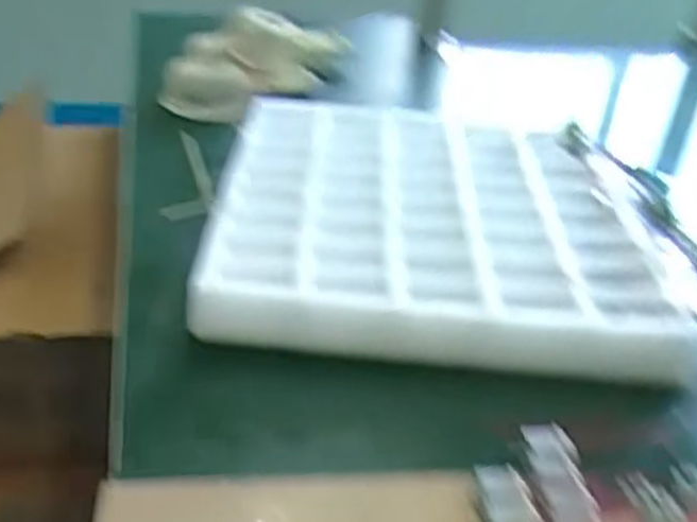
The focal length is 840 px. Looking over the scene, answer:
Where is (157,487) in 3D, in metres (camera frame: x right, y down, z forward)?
(-0.096, 0.114, 0.416)

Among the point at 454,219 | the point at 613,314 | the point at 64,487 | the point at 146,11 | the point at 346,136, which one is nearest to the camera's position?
the point at 613,314

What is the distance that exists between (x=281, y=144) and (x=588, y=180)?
0.252 m

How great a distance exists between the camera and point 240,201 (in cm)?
62.4

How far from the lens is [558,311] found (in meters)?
0.521

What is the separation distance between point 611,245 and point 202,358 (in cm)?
29.8

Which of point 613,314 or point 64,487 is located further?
point 64,487

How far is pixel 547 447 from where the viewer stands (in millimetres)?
445

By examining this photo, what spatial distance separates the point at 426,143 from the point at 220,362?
30.3 centimetres

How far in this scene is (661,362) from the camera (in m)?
0.523

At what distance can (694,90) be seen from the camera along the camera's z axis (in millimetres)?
1294

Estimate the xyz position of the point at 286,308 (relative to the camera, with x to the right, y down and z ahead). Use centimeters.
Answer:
(-3.8, 2.9, 50.7)

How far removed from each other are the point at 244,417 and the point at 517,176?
12.94 inches

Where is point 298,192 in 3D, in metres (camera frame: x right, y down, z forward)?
(-0.037, -0.051, 0.620)

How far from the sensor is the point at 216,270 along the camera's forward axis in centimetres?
51.9

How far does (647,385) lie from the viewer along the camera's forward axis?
1.745 ft

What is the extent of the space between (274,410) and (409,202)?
8.18 inches

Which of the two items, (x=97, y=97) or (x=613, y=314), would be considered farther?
(x=97, y=97)

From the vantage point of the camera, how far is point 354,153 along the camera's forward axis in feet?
2.298

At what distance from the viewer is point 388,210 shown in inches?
23.86

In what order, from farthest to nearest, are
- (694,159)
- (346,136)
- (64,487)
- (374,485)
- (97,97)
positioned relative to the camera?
(97,97) > (694,159) > (64,487) > (346,136) > (374,485)

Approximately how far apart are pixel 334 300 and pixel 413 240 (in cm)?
9.4

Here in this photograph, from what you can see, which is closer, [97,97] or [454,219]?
[454,219]
